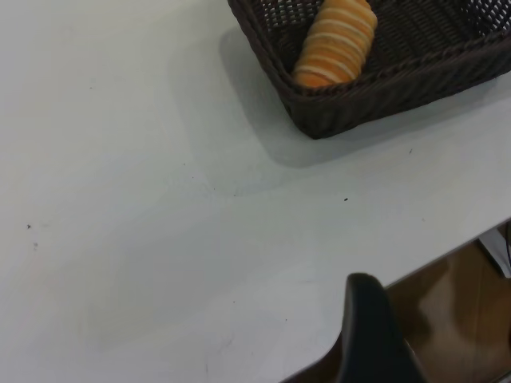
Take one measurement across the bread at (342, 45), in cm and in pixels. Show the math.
True span ≈ 6.3 cm
Edge pixels: (308, 32), (366, 55)
Apparent span = √((366 − 308)² + (55 − 32)²) = 62 px
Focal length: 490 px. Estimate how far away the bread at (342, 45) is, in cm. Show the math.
Distance from the camera = focal length × true span / apparent span = 490 × 6.3 / 62 = 49.8 cm
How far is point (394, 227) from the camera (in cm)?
45.3
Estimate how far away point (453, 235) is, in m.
0.449
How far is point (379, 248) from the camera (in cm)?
44.3
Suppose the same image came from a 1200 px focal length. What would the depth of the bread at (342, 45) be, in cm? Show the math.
Distance from the camera = focal length × true span / apparent span = 1200 × 6.3 / 62 = 121.9 cm
